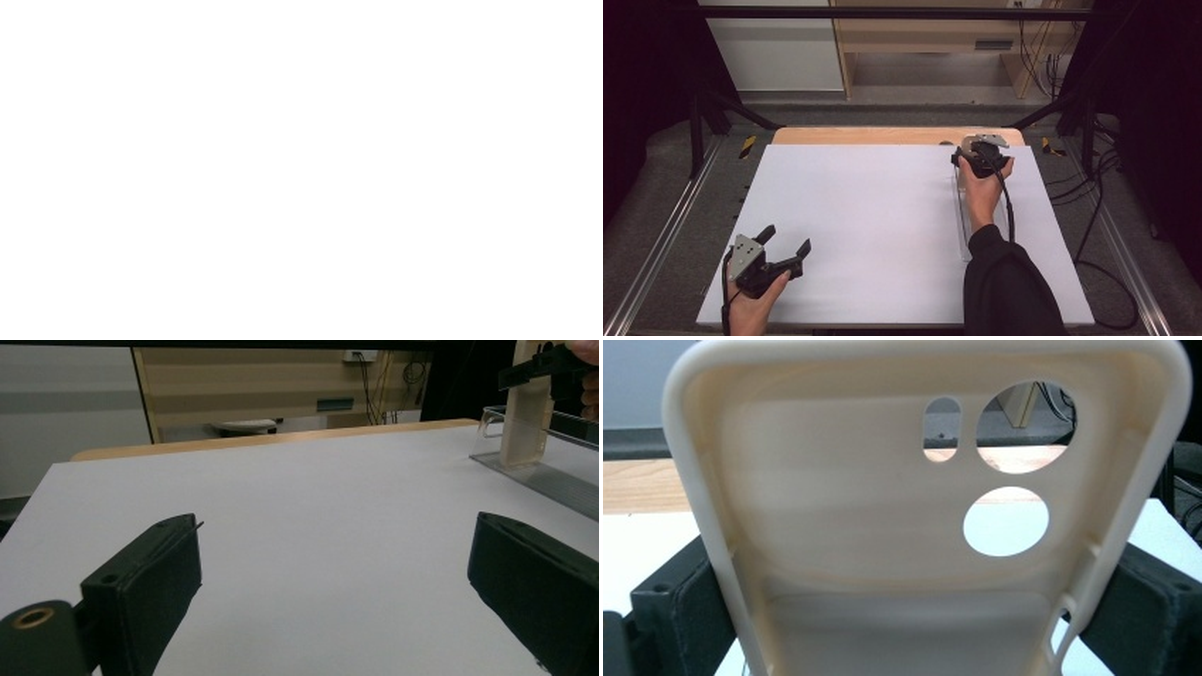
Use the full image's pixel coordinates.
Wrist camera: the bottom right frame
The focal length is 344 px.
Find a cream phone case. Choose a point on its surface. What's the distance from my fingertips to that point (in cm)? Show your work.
Where the fingertips would meet: at (897, 531), depth ~ 11.2 cm
Cream phone case: at (916, 520), depth ~ 6.8 cm
Forward = object depth - fingertip depth = 6.8 - 11.2 = -4.4 cm
Right of the fingertips ~ 0.0 cm
Down from the fingertips ~ -0.5 cm
Total distance = sqrt(forward**2 + right**2 + down**2) = sqrt((-4.4)**2 + 0.0**2 + (-0.5)**2) = 4.4 cm
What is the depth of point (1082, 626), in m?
0.08
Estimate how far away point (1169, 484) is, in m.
0.97
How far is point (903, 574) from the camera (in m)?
0.07
